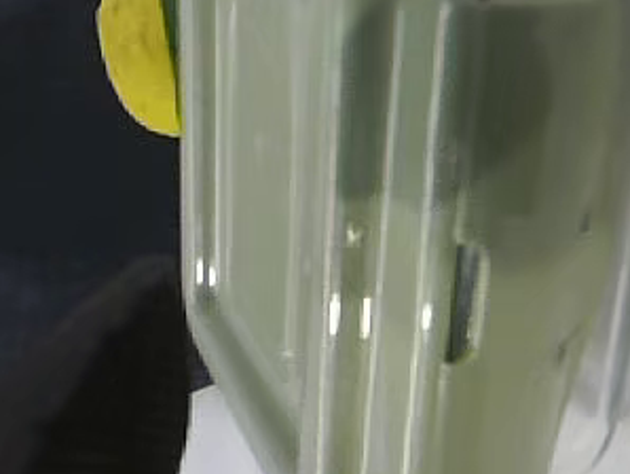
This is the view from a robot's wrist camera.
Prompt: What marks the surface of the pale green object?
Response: It has long raised ridges with small bright reflections on them.

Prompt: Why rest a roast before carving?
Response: So it keeps its juices.

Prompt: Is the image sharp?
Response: No, it's rather blurry.

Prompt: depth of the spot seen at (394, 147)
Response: 13.1 centimetres

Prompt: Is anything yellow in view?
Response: Yes, there is a rounded yellow object near the top left.

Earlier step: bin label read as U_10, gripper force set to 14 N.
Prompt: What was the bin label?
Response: U_10

